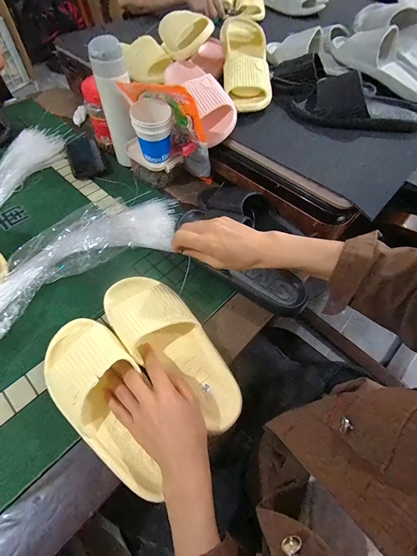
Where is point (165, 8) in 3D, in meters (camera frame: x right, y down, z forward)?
(-0.149, -0.926, 0.909)

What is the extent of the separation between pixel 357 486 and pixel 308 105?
2.186 feet

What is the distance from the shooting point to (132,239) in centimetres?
48.4

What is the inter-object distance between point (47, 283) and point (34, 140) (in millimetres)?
441

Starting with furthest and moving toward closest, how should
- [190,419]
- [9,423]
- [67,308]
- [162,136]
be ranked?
[162,136]
[67,308]
[9,423]
[190,419]

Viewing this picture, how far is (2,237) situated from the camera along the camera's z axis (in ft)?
1.677

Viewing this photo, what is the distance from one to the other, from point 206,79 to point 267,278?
41.3 centimetres

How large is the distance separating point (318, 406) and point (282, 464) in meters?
0.095

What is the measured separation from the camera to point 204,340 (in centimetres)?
38.5

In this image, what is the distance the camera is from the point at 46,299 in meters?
0.436

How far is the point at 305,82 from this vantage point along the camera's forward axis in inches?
24.05

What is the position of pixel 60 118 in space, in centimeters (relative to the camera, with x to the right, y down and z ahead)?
(-42.1, -45.4, 75.4)

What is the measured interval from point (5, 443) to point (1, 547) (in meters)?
0.099

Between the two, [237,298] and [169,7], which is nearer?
[237,298]

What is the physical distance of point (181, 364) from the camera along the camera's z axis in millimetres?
371

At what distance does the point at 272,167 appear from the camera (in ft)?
1.648

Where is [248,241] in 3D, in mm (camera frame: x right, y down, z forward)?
(52, -49, 348)

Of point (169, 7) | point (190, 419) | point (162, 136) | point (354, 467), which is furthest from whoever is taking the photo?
point (169, 7)

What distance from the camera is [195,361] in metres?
0.372

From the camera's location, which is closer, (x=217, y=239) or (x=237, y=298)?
(x=217, y=239)

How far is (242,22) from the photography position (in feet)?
2.001

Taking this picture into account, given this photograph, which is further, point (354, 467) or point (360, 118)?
point (360, 118)

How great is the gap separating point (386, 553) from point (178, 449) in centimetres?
18.5
